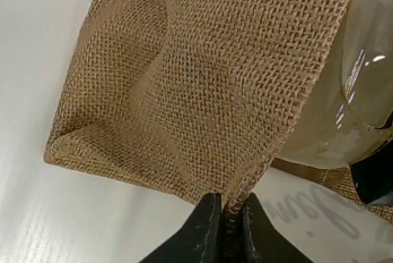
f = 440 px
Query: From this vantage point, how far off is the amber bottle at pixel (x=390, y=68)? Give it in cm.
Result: 12.8 cm
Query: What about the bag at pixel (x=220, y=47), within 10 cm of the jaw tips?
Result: yes
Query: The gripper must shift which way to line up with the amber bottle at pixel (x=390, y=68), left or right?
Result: right
